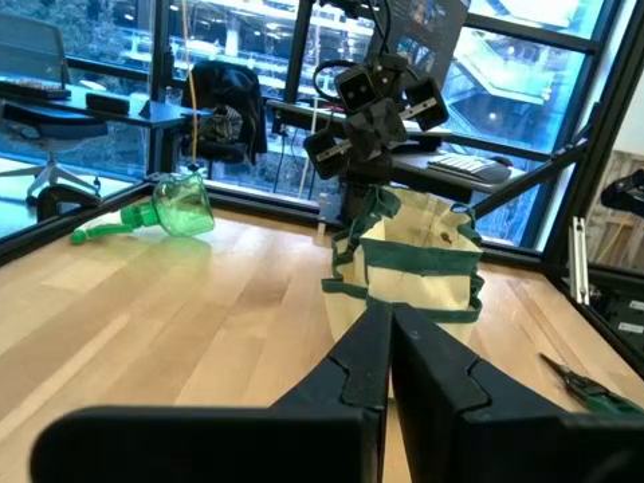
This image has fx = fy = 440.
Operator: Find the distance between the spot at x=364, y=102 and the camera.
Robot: Roughly 22.7 in from the viewpoint.
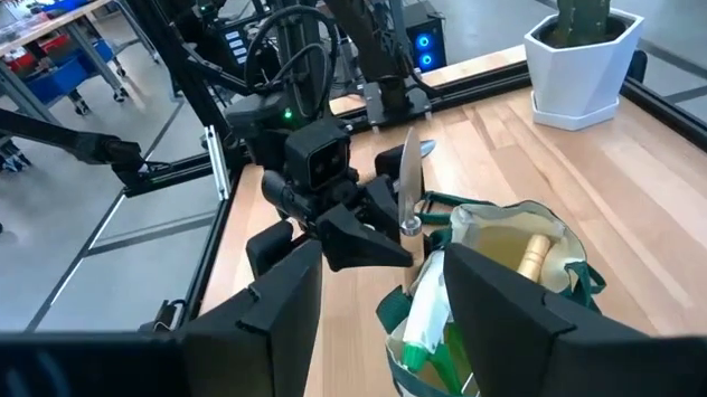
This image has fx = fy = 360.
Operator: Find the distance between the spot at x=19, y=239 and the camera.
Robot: Roughly 105.0 in from the viewpoint.
